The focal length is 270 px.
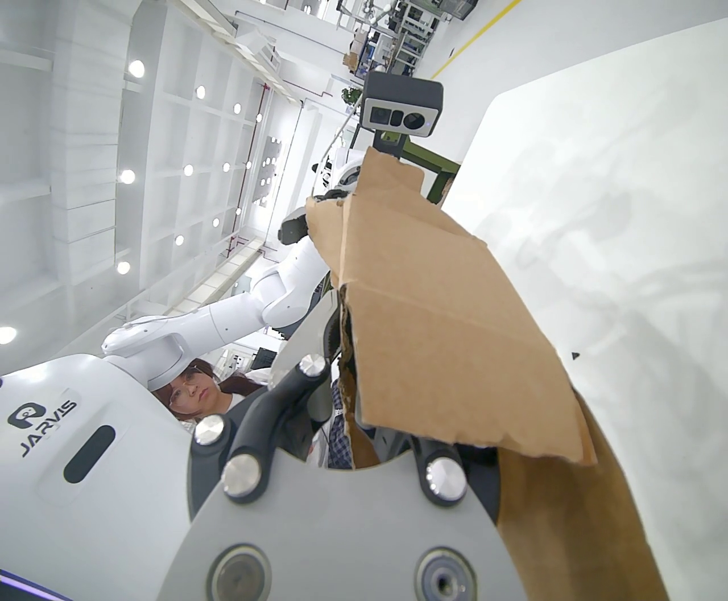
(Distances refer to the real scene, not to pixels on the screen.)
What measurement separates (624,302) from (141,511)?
0.544 m

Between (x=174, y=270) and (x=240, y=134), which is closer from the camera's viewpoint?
(x=174, y=270)

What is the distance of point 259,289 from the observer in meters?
0.524

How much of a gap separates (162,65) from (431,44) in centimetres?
392.7

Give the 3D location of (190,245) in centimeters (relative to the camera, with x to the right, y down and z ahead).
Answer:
(-355.5, -85.5, 557.2)

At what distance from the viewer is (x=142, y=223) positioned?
4.204 m

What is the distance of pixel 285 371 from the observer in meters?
0.084

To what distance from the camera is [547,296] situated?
30.0cm

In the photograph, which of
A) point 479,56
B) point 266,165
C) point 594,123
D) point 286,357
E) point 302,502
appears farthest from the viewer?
point 266,165

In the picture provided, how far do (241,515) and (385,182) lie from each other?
0.440 ft

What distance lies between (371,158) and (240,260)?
6.705 meters

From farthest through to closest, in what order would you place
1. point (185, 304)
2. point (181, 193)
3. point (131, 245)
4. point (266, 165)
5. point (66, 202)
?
point (266, 165) > point (185, 304) > point (181, 193) > point (131, 245) > point (66, 202)

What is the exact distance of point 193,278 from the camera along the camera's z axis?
18.918 ft

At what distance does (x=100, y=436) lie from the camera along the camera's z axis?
0.956 feet

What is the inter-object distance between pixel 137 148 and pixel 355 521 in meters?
5.446

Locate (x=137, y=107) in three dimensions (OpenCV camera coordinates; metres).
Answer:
(-3.261, -2.603, 3.692)

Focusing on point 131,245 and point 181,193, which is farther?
point 181,193

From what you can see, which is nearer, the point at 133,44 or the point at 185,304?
the point at 133,44

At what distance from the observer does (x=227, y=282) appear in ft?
19.146

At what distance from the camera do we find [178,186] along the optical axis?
186.34 inches

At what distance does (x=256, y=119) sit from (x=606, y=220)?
24.895 ft

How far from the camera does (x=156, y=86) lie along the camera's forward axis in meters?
3.687

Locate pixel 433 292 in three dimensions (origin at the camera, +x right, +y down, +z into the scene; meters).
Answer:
(0.021, 0.002, 0.076)
